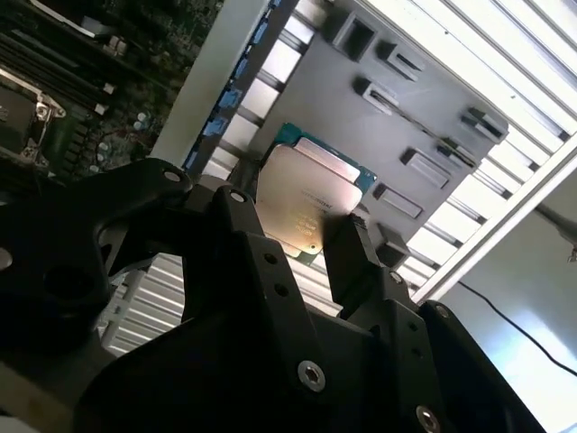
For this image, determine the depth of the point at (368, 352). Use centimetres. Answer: ~8.4 cm.
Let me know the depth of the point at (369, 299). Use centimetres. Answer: ~11.2 cm.
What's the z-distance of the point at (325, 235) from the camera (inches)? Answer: ~6.0 in.
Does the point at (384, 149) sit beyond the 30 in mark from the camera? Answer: No.
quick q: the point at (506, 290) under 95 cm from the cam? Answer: Yes.
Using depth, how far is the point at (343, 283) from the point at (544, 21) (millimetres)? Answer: ~359 mm.
